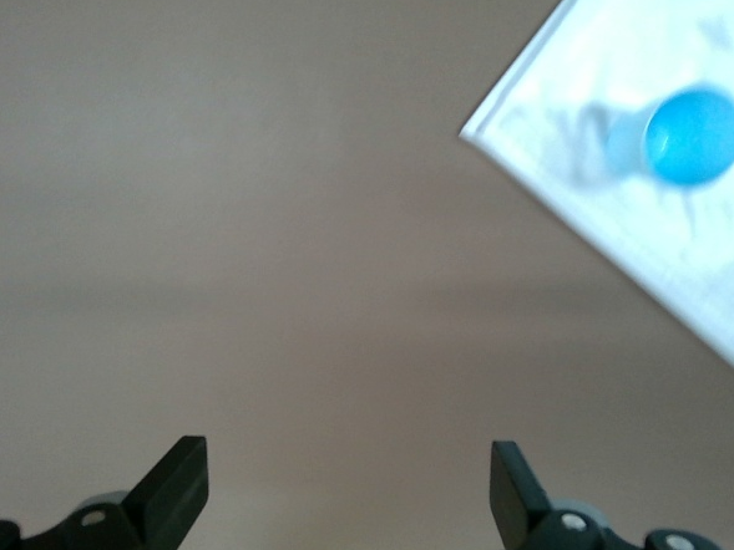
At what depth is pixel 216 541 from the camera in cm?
50.4

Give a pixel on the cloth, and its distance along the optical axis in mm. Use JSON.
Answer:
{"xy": [676, 249], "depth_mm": 437}

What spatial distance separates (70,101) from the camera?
0.42 metres

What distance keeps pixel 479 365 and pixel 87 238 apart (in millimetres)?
383

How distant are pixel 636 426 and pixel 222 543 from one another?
0.44 meters

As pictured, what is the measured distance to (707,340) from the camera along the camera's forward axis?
0.46 meters

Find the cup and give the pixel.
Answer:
[693,138]

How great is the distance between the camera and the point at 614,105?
41.2 centimetres

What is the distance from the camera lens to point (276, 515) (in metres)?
0.50

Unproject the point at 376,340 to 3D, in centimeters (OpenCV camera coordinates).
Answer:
(1.0, 6.3, 46.3)

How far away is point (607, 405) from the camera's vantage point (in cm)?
47.2

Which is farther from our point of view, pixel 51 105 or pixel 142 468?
pixel 142 468

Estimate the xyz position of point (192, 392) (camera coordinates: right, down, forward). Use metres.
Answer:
(-0.169, 0.115, 0.472)

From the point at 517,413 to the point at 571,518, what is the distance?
0.40 metres

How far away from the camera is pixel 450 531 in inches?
19.75

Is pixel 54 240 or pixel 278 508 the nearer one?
pixel 54 240

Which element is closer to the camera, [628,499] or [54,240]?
[54,240]

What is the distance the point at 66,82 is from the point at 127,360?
25.3cm

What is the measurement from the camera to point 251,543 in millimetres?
505
